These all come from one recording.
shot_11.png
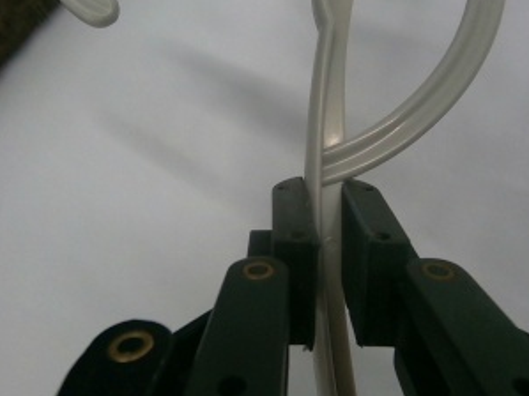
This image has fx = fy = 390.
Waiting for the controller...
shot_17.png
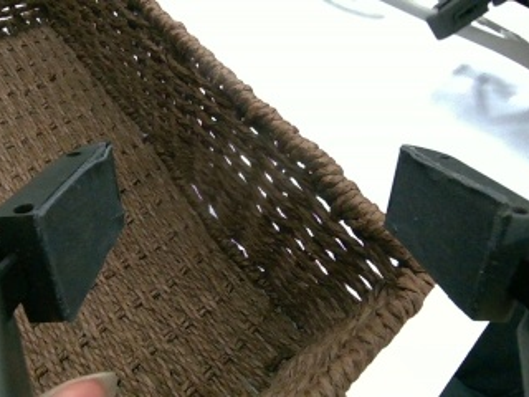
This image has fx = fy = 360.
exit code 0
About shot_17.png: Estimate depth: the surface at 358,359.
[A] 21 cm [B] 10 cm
[B] 10 cm

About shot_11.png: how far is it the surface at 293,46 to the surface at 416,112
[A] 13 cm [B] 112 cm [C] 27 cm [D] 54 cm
[A] 13 cm

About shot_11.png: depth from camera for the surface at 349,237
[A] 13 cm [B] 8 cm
[B] 8 cm

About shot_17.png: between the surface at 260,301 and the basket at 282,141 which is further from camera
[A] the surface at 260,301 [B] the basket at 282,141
[A] the surface at 260,301

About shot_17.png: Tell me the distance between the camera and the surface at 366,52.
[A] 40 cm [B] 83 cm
[A] 40 cm

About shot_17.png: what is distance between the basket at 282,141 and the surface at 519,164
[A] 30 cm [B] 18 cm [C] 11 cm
[A] 30 cm

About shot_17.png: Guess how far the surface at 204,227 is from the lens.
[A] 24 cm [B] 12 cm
[A] 24 cm

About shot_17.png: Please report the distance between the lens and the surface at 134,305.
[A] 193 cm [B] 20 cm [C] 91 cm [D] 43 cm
[B] 20 cm

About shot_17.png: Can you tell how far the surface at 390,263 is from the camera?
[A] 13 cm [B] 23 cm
[A] 13 cm

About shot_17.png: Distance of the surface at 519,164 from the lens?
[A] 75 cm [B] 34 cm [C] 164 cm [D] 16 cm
[B] 34 cm

